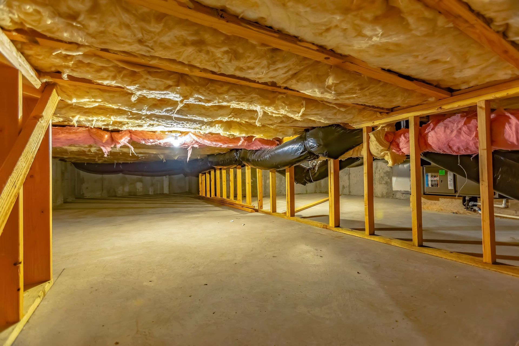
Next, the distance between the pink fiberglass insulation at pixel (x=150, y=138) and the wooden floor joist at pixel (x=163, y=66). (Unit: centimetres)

203.4 cm

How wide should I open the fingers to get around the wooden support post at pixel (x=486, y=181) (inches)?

3.8 in

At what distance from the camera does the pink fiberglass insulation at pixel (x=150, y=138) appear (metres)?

3.650 m

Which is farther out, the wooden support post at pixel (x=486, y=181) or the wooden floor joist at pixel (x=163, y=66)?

the wooden support post

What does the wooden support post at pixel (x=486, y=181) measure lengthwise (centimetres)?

124.8 cm

